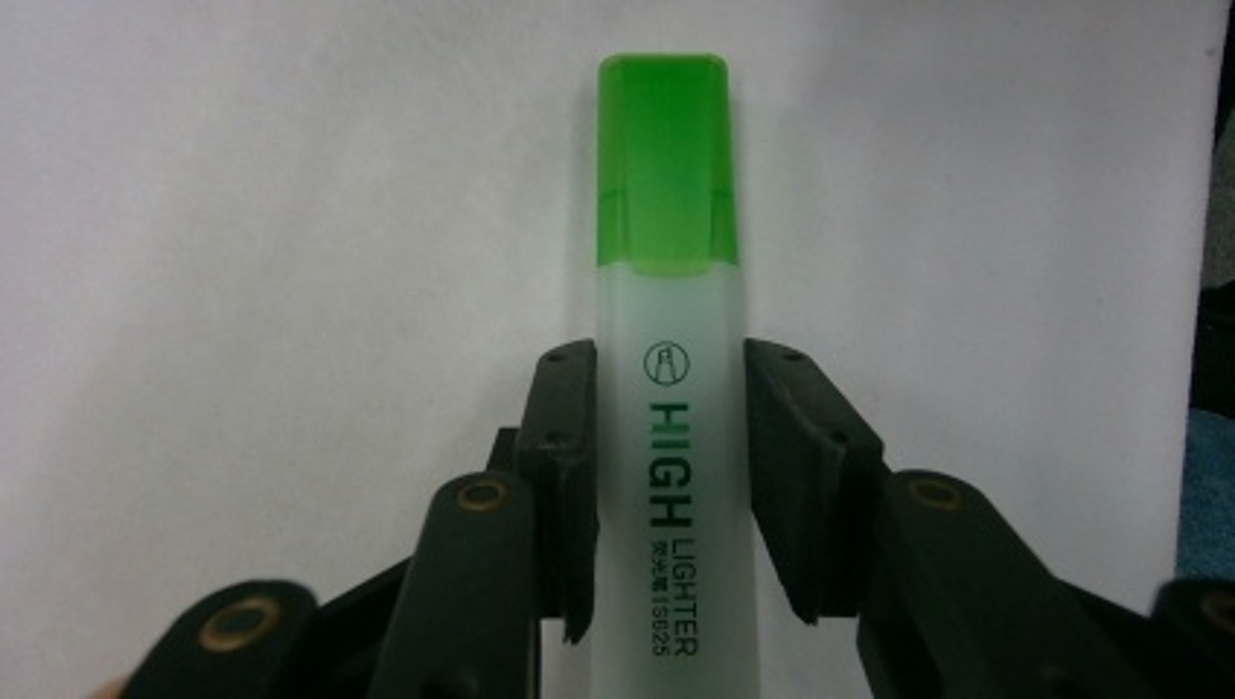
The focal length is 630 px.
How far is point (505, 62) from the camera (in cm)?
13.8
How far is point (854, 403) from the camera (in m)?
0.119
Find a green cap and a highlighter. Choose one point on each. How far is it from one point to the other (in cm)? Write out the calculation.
Green cap: pixel (665, 161), depth ≈ 9.8 cm
Highlighter: pixel (665, 482), depth ≈ 8.4 cm
Gap in the image plane ≈ 4.7 cm
Depth gap = 9.8 - 8.4 = 1.4 cm
Distance = sqrt(gap in the image plane^2 + depth gap^2) = sqrt(4.7^2 + 1.4^2) = 4.9 cm
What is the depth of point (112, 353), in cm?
12.5
